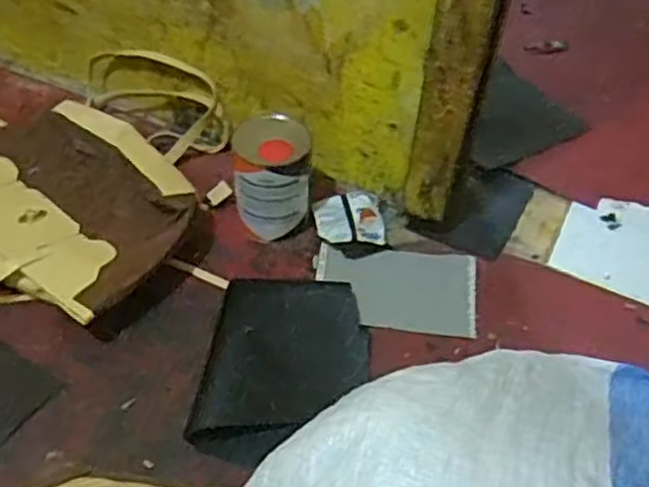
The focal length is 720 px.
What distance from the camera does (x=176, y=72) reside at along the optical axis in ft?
3.50

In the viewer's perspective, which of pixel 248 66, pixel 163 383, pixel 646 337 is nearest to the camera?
pixel 163 383

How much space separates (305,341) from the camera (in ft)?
2.75

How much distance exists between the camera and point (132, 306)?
897mm

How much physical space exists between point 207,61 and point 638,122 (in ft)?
2.35

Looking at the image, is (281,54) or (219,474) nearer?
(219,474)

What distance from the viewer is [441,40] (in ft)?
2.53

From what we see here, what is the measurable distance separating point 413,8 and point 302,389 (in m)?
0.45

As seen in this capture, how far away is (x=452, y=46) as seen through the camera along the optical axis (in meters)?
0.78

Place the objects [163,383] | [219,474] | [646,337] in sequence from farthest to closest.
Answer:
[646,337], [163,383], [219,474]

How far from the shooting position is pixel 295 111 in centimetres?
101.6

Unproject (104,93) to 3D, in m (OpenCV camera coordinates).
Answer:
(-0.359, -0.245, 1.188)

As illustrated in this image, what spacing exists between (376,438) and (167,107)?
71.6 cm

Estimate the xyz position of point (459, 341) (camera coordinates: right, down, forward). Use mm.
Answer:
(166, 120, 885)

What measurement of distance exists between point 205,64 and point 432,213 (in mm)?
392

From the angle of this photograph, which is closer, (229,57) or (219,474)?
(219,474)

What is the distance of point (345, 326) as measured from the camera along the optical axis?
2.833 ft

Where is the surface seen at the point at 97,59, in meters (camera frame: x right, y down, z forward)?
(-0.359, -0.293, 1.149)

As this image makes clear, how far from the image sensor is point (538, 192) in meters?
1.08

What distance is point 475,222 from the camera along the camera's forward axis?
1070 millimetres

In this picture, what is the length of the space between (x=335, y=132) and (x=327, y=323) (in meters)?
0.29

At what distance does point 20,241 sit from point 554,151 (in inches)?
31.85

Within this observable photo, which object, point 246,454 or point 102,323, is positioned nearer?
point 246,454
